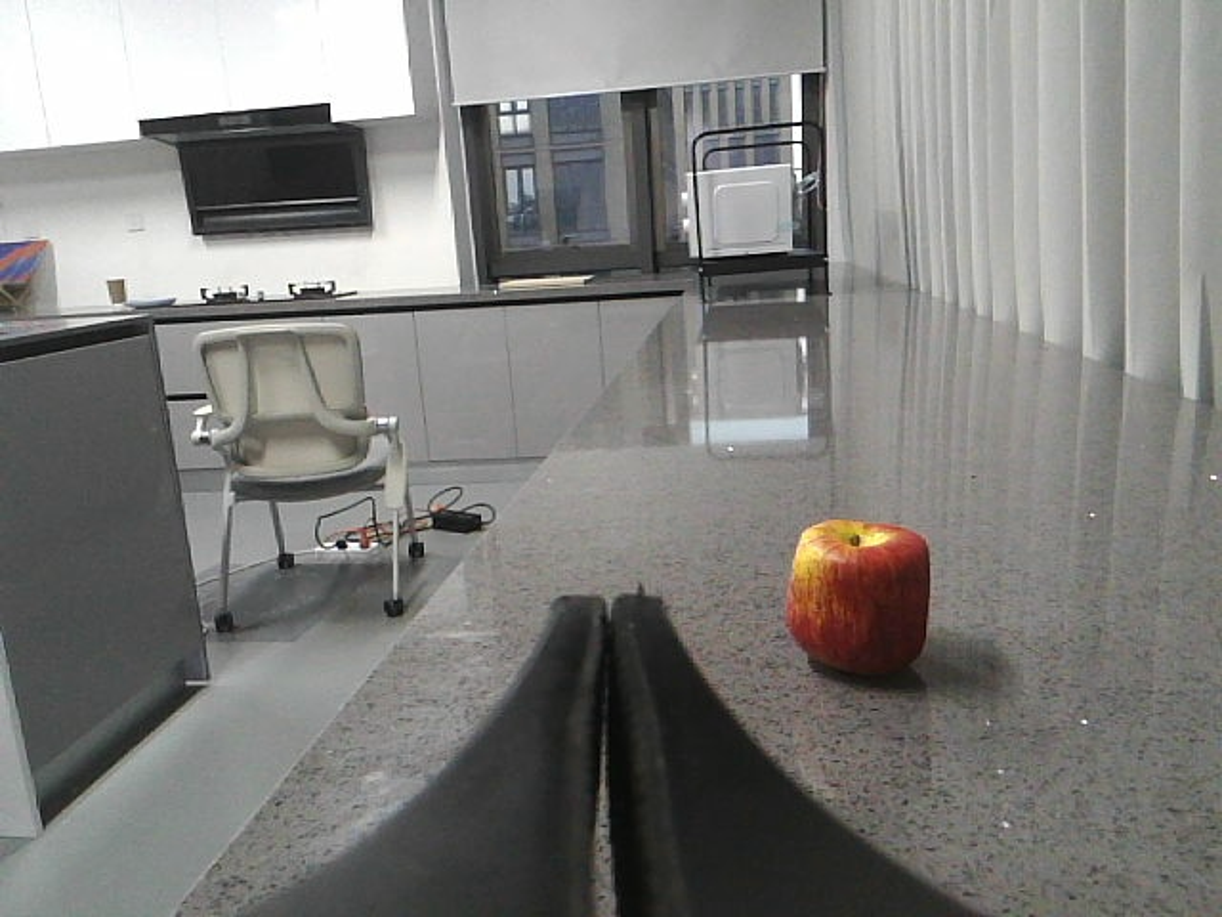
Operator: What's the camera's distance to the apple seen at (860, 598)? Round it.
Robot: About 0.42 m.
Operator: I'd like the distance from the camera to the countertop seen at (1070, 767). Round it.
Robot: About 0.36 m.
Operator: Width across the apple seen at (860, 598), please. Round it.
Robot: About 0.06 m.
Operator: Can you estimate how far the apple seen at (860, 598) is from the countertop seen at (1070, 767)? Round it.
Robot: About 0.10 m.
